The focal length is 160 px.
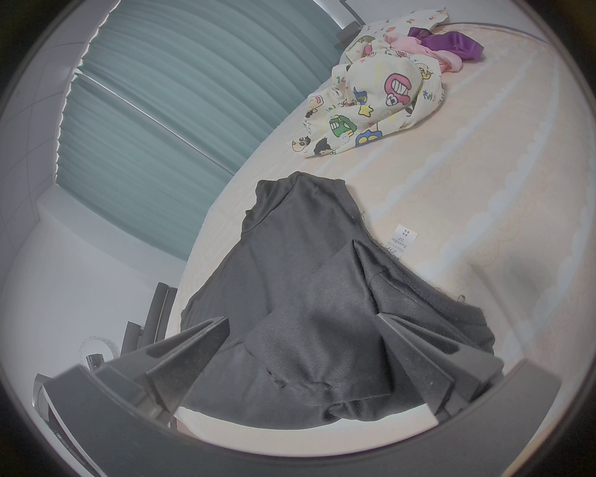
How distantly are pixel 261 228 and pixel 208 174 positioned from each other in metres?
1.566

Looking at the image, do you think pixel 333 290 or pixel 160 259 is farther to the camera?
pixel 160 259

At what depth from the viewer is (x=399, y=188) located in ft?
0.466

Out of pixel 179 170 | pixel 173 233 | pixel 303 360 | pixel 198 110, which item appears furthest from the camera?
pixel 173 233

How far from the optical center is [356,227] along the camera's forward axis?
0.151m

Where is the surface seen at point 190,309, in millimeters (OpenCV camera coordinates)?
(-322, 211, 402)

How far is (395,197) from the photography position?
142 millimetres

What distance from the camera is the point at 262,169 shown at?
0.576 meters

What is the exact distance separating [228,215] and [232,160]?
1.109m

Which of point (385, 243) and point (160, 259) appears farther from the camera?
point (160, 259)

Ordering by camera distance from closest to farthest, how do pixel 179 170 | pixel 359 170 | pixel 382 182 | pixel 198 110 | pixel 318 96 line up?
pixel 382 182, pixel 359 170, pixel 318 96, pixel 198 110, pixel 179 170

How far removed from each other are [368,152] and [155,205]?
2.255m

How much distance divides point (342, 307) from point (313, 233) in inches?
3.75

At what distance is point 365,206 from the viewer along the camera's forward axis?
16.4 centimetres

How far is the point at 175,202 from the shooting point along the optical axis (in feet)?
5.176

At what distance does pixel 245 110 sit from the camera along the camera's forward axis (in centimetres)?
112.3

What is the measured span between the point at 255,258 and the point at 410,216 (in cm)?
22.7

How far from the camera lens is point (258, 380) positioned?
136 mm

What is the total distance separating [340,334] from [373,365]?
0.033m

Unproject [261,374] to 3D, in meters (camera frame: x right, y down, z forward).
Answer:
(-0.039, 0.145, 0.138)

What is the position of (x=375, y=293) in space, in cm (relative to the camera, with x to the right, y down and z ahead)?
(5.7, 4.0, 10.9)

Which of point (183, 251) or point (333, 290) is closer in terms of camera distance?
point (333, 290)

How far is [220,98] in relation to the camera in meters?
1.005
